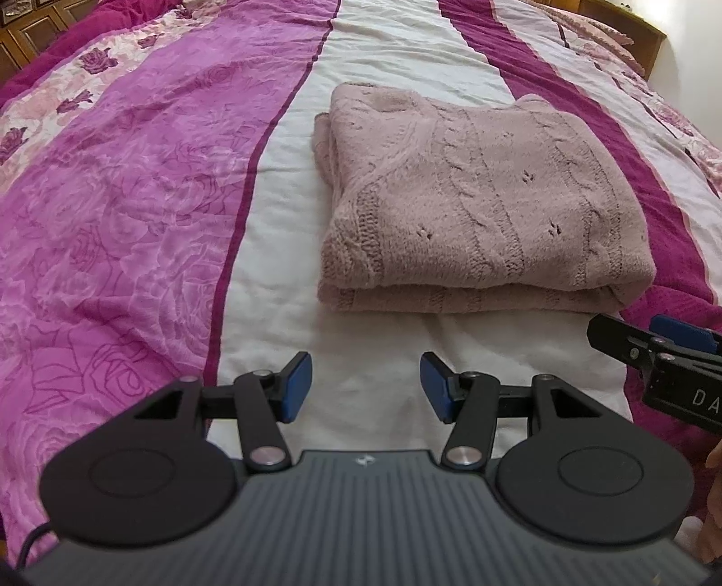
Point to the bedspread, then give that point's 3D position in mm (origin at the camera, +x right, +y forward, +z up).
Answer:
[135, 203], at (-189, 223, 61)

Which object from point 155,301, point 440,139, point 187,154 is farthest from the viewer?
point 187,154

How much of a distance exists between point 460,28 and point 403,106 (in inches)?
23.58

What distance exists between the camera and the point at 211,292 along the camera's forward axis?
0.19 m

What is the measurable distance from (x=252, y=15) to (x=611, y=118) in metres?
0.88

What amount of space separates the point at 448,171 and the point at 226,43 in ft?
2.05

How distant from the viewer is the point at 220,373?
0.560ft

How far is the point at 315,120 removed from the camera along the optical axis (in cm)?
28.4

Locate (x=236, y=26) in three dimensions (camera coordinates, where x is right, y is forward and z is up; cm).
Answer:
(-32.5, 61.8, 62.7)

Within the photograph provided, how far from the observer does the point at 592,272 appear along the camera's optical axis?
0.532 feet

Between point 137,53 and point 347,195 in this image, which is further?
point 137,53

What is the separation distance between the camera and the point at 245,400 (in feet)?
0.26

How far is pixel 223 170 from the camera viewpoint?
256mm

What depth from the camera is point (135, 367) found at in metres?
0.16

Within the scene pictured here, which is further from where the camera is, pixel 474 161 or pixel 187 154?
pixel 187 154

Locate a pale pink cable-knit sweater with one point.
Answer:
(478, 198)

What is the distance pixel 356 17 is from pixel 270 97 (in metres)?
0.48

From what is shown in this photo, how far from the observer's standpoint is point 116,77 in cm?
45.7

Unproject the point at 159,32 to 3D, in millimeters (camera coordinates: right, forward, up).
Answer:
(-638, 671, 754)
